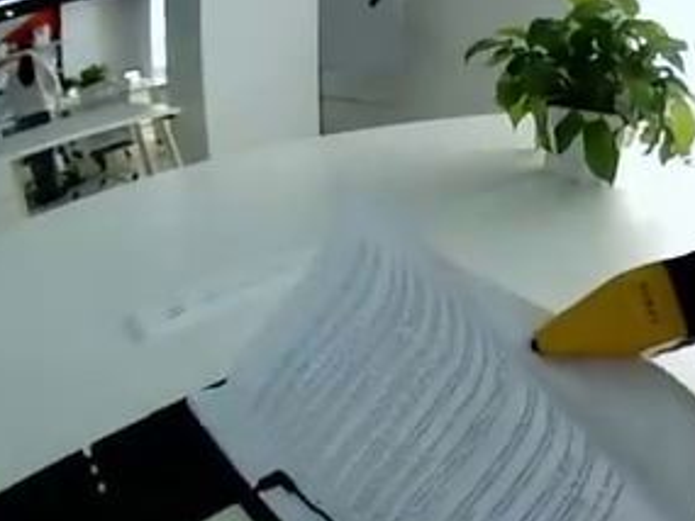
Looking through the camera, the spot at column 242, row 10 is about 2.57 metres away.
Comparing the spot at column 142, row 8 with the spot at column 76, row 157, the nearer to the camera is the spot at column 76, row 157.
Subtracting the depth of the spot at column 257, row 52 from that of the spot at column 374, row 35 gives 0.47 metres.
